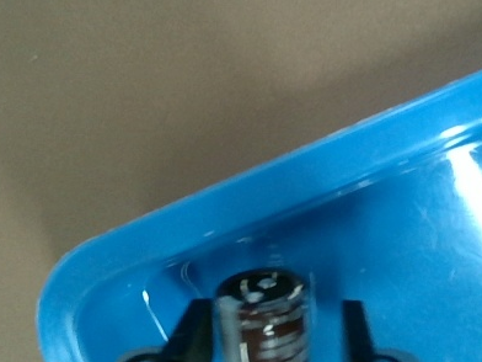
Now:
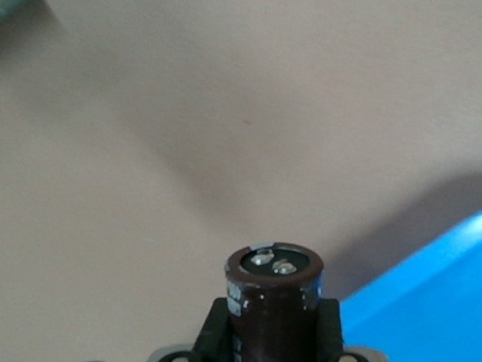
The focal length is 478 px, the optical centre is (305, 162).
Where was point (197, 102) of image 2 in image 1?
out of view
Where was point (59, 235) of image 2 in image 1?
out of view
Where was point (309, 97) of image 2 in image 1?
out of view
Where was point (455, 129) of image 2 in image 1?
out of view
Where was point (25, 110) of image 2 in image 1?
out of view
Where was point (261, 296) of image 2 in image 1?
moved
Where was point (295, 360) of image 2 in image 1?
moved
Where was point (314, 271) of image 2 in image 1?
moved
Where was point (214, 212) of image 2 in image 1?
out of view
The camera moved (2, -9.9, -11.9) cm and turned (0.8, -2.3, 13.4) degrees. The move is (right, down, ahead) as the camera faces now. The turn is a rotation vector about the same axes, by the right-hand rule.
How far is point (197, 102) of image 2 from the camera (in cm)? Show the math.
Same point in image 1: out of view, so can't triangulate
Estimated depth ≈ 25.4 cm
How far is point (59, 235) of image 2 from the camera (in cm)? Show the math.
Same point in image 1: out of view, so can't triangulate
Estimated depth ≈ 27.6 cm
